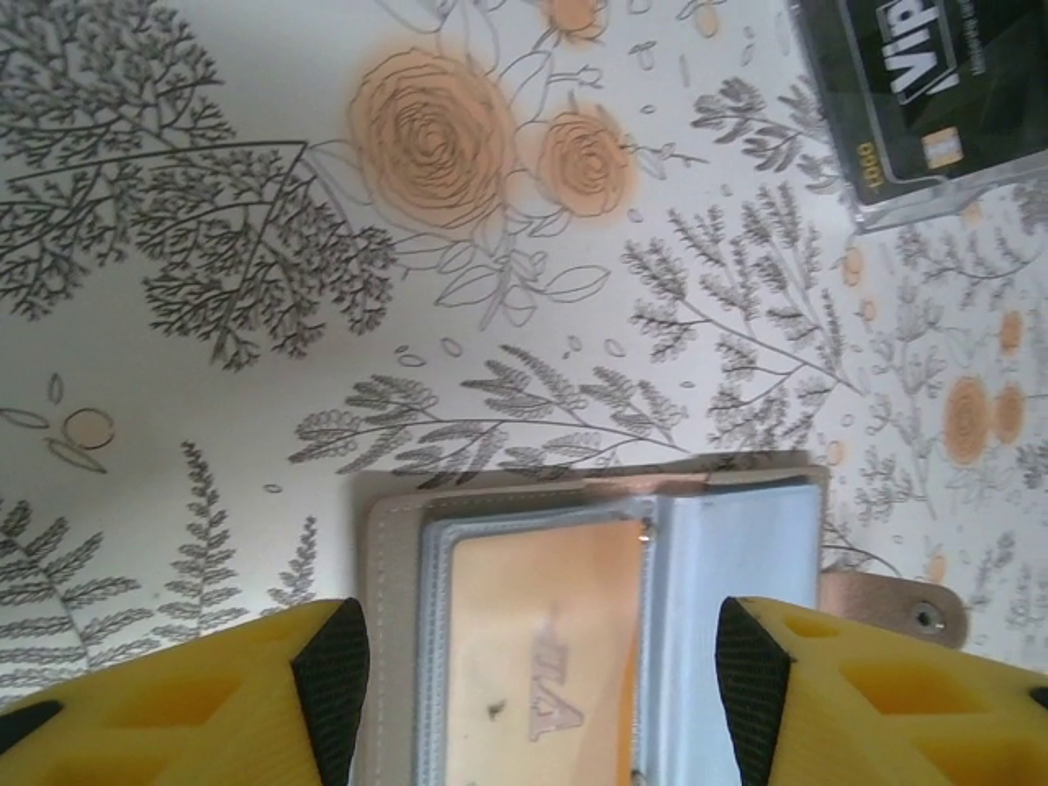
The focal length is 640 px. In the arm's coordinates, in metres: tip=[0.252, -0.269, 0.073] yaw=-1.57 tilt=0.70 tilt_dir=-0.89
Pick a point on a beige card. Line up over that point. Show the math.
Beige card: pixel (539, 655)
Going straight down, the gripper lands at: (412, 551)
Gap right in the image ≈ 0.031 m
Gap up in the image ≈ -0.030 m
Image right, in the arm's axes = (cos(yaw), sin(yaw)) = (cos(-1.57), sin(-1.57)) = (0.001, -1.000)
Image up, in the arm's axes = (-sin(yaw), cos(yaw)) = (1.000, 0.001)
Move = gap right * image right + gap up * image up = 0.031 * (0.001, -1.000) + (-0.030) * (1.000, 0.001) = (-0.030, -0.031) m
New position = tip + move = (0.252, -0.269) + (-0.030, -0.031) = (0.222, -0.300) m
Distance to move = sqrt((-0.030)^2 + (-0.031)^2) = 0.043 m
Lined up before the move (within 0.02 m)? 0.043 >= 0.02, so no
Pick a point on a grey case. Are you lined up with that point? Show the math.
Grey case: pixel (392, 623)
Going straight down, the gripper lands at: (412, 551)
Gap right in the image ≈ -0.004 m
Gap up in the image ≈ -0.015 m
Image right, in the arm's axes = (cos(yaw), sin(yaw)) = (cos(-1.57), sin(-1.57)) = (0.001, -1.000)
Image up, in the arm's axes = (-sin(yaw), cos(yaw)) = (1.000, 0.001)
Move = gap right * image right + gap up * image up = -0.004 * (0.001, -1.000) + (-0.015) * (1.000, 0.001) = (-0.015, 0.004) m
New position = tip + move = (0.252, -0.269) + (-0.015, 0.004) = (0.237, -0.265) m
Distance to move = sqrt((-0.015)^2 + 0.004^2) = 0.016 m
Lined up (within 0.02 m)? 0.016 < 0.02, so yes
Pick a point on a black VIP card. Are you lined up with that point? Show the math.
Black VIP card: pixel (917, 81)
Going straight down, the gripper lands at: (412, 551)
Gap right in the image ≈ 0.161 m
Gap up in the image ≈ 0.127 m
Image right, in the arm's axes = (cos(yaw), sin(yaw)) = (cos(-1.57), sin(-1.57)) = (0.001, -1.000)
Image up, in the arm's axes = (-sin(yaw), cos(yaw)) = (1.000, 0.001)
Move = gap right * image right + gap up * image up = 0.161 * (0.001, -1.000) + 0.127 * (1.000, 0.001) = (0.127, -0.161) m
New position = tip + move = (0.252, -0.269) + (0.127, -0.161) = (0.379, -0.430) m
Distance to move = sqrt(0.127^2 + (-0.161)^2) = 0.205 m
Lined up (within 0.02 m)? 0.205 >= 0.02, so no
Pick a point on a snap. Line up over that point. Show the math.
Snap: pixel (929, 614)
Going straight down, the gripper lands at: (412, 551)
Gap right in the image ≈ 0.164 m
Gap up in the image ≈ -0.042 m
Image right, in the arm's axes = (cos(yaw), sin(yaw)) = (cos(-1.57), sin(-1.57)) = (0.001, -1.000)
Image up, in the arm's axes = (-sin(yaw), cos(yaw)) = (1.000, 0.001)
Move = gap right * image right + gap up * image up = 0.164 * (0.001, -1.000) + (-0.042) * (1.000, 0.001) = (-0.042, -0.164) m
New position = tip + move = (0.252, -0.269) + (-0.042, -0.164) = (0.210, -0.433) m
Distance to move = sqrt((-0.042)^2 + (-0.164)^2) = 0.169 m
Lined up before the move (within 0.02 m)? 0.169 >= 0.02, so no
